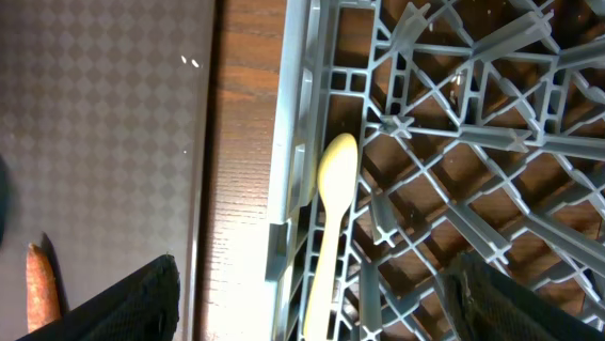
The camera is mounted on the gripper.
(1) How far does the pale yellow spoon at column 338, row 163 sit from the gripper fingertips? Round it.
Solution: 5 inches.
(2) Where is the carrot at column 42, row 292 left-right relative to the gripper fingers, and how far? Round it.
Solution: 9 inches left.
(3) The carrot at column 42, row 292 — depth? Round it.
Solution: 12 inches.
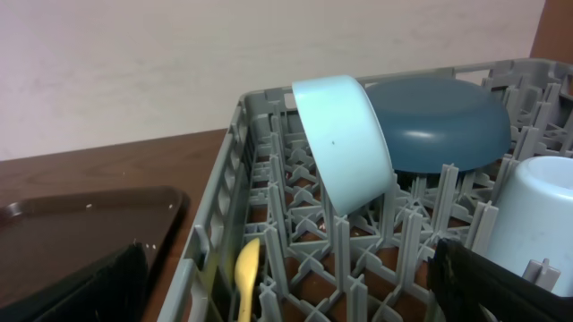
(4) How far does the pale yellow spoon at column 247, row 260 sit from the gripper fingertips? Round it.
Solution: 7 inches.
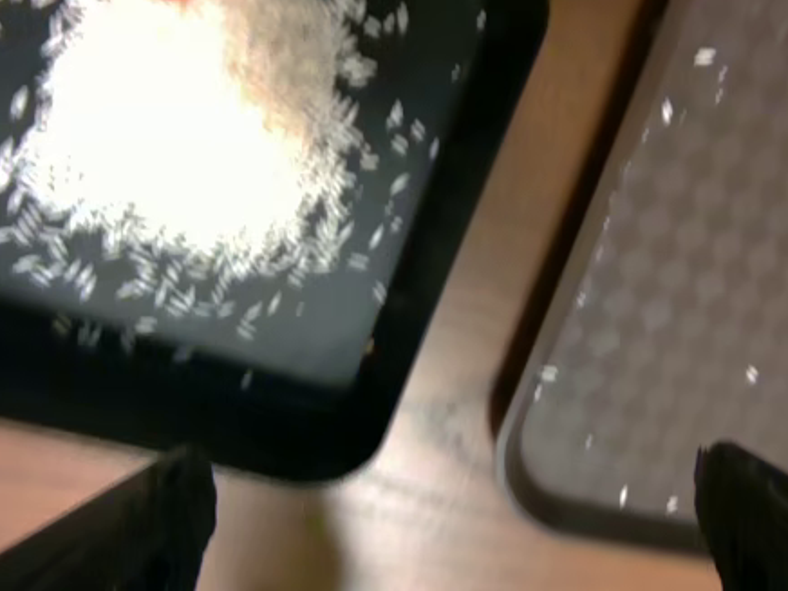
(5) How far does the black tray at column 284, row 422 sit from the gripper fingertips? Round it.
Solution: 6 inches.
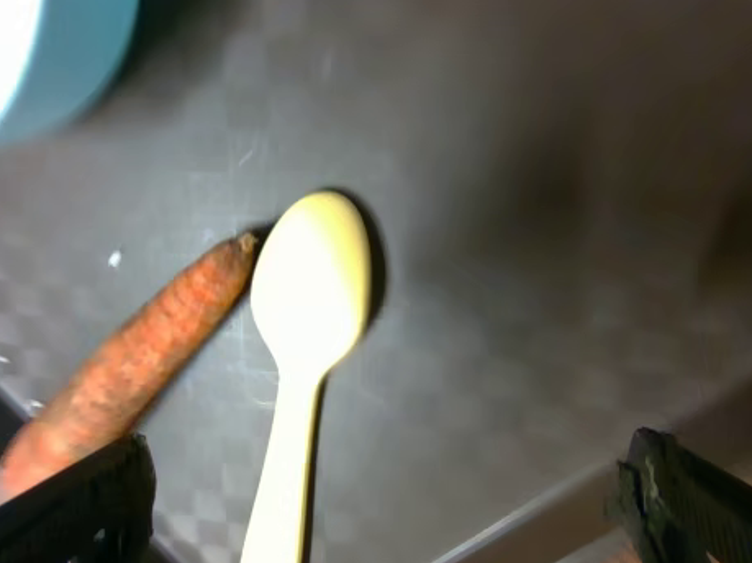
(6) How far does the rough orange carrot at column 94, row 409 sit from the gripper fingertips? Round it.
Solution: 4 inches.
